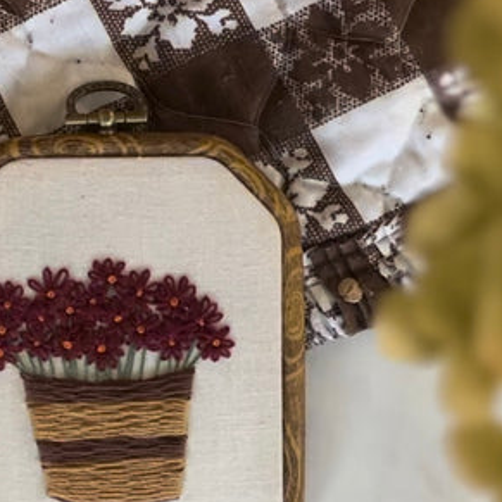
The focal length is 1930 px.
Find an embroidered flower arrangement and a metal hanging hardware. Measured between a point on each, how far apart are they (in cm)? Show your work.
Embroidered flower arrangement: pixel (106, 375), depth ≈ 51.9 cm
Metal hanging hardware: pixel (107, 112), depth ≈ 51.9 cm
Gap in the image plane ≈ 7.0 cm
Depth gap = 51.9 - 51.9 = 0.0 cm
Straight-line distance = sqrt(gap in the image plane^2 + depth gap^2) = sqrt(7.0^2 + 0.0^2) = 7.0 cm
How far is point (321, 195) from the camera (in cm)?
53.0
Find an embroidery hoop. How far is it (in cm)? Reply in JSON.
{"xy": [109, 144], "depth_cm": 51.6}
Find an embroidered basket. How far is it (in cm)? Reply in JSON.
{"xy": [112, 439], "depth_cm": 51.8}
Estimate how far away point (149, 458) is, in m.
0.519
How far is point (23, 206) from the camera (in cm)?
51.9
